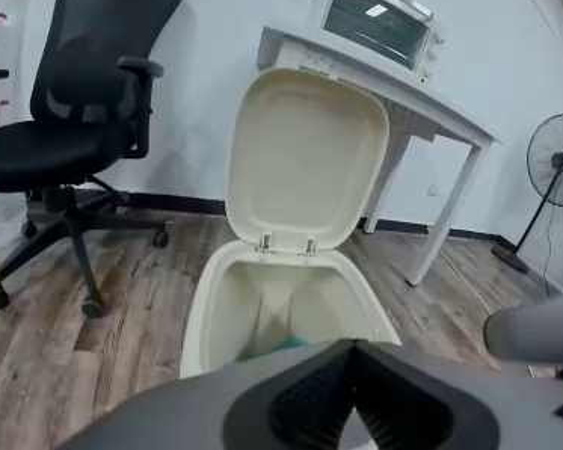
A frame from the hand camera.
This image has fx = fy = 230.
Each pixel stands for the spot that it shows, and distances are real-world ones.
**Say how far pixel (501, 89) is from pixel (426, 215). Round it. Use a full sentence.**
The distance separating pixel (501, 89) and pixel (426, 215) is roughly 111 centimeters.

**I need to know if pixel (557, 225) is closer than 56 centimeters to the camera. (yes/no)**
No

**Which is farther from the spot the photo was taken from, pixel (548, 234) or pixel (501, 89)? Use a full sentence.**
Between pixel (548, 234) and pixel (501, 89), the one lying at greater depth is pixel (548, 234).

